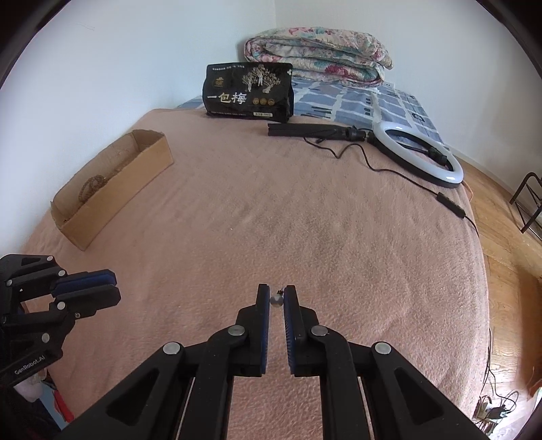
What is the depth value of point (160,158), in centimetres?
Around 32.7 cm
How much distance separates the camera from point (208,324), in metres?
Around 0.188 m
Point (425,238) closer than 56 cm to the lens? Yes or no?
Yes
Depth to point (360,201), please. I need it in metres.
Around 0.283 m
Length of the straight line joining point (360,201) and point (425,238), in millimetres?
Around 114 mm
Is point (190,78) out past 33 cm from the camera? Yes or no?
Yes
